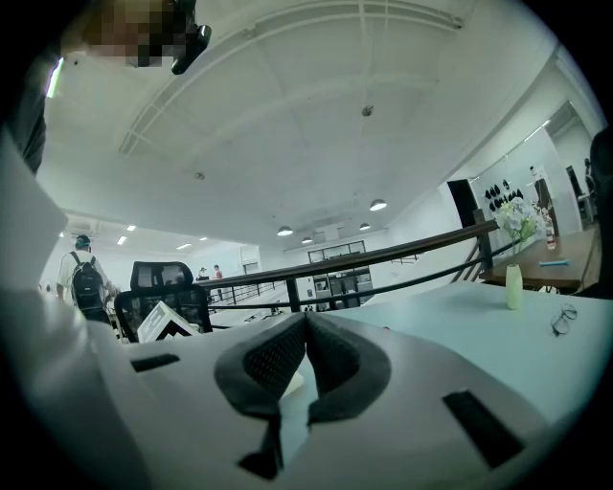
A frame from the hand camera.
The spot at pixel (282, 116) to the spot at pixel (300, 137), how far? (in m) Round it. They're about 0.58 m apart.
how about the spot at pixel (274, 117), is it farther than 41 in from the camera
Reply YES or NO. YES
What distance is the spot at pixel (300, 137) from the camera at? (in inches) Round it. It's roughly 98 in from the lens.
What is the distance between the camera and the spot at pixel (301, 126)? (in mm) Around 2274 mm.
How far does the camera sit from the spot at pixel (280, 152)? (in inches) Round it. The spot at pixel (280, 152) sits about 108 in away.
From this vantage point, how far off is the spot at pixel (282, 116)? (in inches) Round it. The depth is 79 in.
